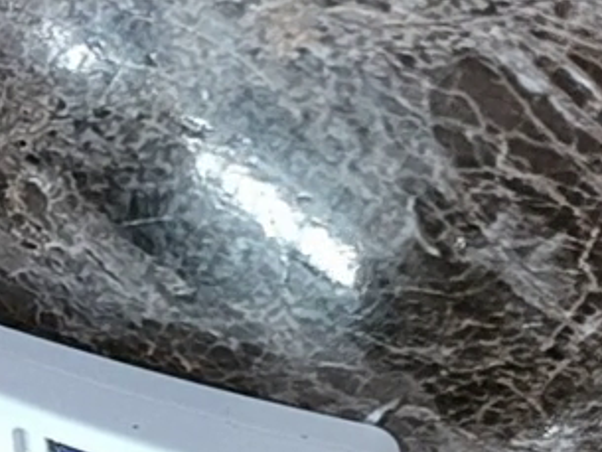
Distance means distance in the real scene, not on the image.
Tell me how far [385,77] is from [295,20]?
14 mm

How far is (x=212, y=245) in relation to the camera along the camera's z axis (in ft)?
0.340

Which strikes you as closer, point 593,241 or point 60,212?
point 593,241

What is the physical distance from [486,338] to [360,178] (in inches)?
1.17

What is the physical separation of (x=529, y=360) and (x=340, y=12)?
5.6 centimetres

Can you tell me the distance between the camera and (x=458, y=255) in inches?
3.62

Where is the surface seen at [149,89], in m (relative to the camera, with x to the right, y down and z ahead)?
(-0.023, -0.020, 0.098)

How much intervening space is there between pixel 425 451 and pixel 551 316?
0.031m

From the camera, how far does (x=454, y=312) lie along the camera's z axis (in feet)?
0.311

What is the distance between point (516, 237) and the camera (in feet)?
0.290

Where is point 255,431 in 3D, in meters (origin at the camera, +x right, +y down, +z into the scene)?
(-0.007, 0.032, 0.101)

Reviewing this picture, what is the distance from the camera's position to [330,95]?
9.0 cm

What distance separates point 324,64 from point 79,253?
55 millimetres

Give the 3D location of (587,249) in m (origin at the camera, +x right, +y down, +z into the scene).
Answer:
(0.039, 0.003, 0.086)

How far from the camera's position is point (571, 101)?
8.0cm

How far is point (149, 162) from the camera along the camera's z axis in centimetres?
10.2

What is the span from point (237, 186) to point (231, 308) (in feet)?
0.067

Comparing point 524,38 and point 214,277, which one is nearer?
point 524,38

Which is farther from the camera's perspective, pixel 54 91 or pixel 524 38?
pixel 54 91

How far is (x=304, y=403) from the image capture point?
0.356 feet

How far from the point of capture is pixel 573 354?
0.091 m
